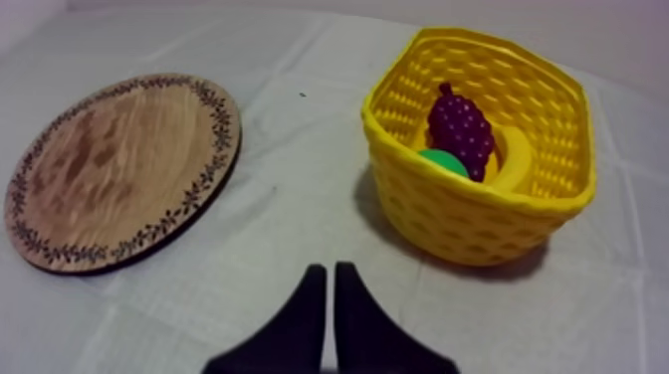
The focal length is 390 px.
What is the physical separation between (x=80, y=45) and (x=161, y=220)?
51.5cm

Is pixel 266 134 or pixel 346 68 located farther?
pixel 346 68

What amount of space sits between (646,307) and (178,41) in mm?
700

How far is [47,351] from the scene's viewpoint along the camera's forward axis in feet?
0.740

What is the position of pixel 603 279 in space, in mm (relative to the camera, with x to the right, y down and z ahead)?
(230, 81, 283)

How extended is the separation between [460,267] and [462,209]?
79 mm

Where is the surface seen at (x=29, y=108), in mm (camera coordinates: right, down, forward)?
(-485, -122, 438)

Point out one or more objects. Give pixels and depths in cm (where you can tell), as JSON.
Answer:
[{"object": "yellow basket", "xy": [469, 214], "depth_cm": 23.9}, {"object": "banana", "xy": [514, 157], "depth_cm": 34.0}, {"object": "green fruit", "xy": [442, 161]}]

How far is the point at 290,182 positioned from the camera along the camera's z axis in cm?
35.5

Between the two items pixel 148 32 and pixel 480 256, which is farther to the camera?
pixel 148 32

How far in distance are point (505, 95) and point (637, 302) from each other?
248 millimetres

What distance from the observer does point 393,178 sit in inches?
10.31

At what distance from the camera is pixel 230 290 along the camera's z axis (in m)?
0.280

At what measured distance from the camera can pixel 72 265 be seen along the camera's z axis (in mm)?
274

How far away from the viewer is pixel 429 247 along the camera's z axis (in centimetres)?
28.9

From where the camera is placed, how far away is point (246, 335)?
10.02 inches

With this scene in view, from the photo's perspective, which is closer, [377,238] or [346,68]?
[377,238]

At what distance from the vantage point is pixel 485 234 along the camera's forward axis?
24.9 cm
